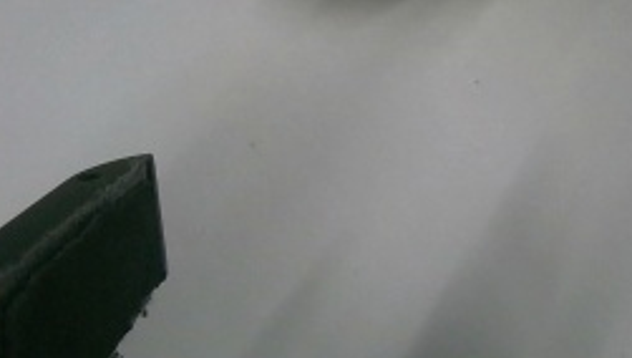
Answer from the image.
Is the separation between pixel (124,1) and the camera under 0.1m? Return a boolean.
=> False
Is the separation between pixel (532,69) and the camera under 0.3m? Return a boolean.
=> True
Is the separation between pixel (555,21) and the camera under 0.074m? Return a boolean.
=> False
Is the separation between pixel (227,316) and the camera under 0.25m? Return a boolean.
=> True
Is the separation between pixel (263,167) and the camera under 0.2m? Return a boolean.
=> True
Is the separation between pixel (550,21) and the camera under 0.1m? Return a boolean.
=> False
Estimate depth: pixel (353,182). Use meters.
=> 0.15m
